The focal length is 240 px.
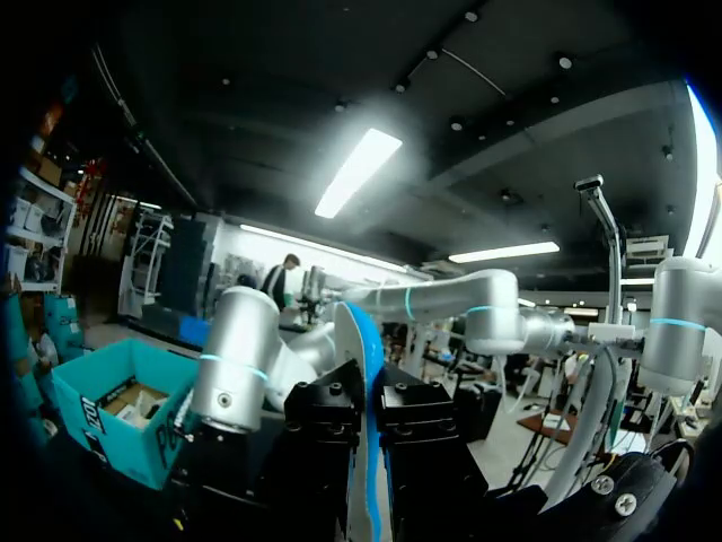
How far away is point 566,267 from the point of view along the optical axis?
3.986 meters

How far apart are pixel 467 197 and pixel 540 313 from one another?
2.864 metres

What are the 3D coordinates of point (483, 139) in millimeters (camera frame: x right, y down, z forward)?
(1093, -1311, 1783)

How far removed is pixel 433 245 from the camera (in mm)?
4852

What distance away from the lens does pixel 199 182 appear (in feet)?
11.871

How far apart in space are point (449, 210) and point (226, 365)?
3.675 metres

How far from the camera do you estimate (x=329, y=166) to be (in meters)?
2.966

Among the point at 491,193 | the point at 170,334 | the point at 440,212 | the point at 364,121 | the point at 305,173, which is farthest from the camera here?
the point at 440,212

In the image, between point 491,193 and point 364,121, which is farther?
point 491,193

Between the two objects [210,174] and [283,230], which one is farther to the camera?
[283,230]

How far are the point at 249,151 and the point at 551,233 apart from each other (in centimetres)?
489.2

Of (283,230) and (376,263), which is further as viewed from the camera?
(376,263)

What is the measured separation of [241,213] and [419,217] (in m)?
3.531

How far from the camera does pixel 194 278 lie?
1392mm

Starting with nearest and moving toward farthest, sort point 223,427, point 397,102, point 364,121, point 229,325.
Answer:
point 223,427, point 229,325, point 397,102, point 364,121

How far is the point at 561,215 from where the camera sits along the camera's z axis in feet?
8.338

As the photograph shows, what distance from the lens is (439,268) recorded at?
17.214 feet

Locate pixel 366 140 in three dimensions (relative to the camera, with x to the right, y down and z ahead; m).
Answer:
(-0.012, -1.064, 1.626)

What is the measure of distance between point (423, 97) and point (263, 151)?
2.267 meters

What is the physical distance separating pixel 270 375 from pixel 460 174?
2.611m

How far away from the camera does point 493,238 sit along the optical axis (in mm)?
3892

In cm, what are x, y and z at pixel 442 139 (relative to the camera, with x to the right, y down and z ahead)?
(78.2, -144.5, 209.5)

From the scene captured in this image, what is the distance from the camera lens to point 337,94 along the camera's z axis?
1.753 metres
